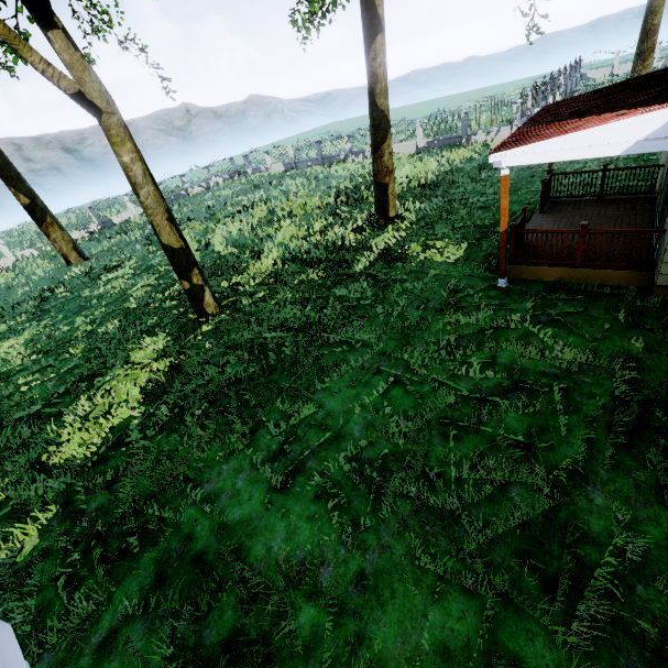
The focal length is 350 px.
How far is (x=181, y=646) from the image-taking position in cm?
422

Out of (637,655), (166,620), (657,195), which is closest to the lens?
(637,655)

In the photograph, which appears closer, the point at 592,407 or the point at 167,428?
the point at 592,407

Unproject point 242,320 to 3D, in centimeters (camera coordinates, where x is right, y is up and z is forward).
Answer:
(-277, 41, 1071)

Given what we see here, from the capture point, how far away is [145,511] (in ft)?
19.3

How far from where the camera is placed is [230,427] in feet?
22.6

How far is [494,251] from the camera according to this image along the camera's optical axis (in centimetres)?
1044

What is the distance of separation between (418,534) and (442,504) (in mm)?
527

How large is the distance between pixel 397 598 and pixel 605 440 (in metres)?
3.61

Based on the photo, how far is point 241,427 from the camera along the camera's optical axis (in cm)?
684

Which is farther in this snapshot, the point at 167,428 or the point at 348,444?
the point at 167,428

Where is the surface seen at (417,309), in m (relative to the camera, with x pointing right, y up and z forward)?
(2.13, 0.63, 8.94)

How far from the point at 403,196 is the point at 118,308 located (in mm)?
13479

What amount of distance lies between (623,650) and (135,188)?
12.5m

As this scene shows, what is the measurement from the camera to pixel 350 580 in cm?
436

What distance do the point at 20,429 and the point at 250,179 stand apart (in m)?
31.1

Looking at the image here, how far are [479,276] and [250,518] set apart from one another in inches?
310

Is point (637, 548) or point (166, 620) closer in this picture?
point (637, 548)

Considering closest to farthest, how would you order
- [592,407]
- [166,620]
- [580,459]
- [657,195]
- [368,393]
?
[166,620] < [580,459] < [592,407] < [368,393] < [657,195]

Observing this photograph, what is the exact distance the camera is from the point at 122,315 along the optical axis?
1339 cm

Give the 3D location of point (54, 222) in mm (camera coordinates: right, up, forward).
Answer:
(-16024, 6392, 20270)

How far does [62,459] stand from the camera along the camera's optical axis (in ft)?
24.5

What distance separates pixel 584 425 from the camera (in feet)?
17.2
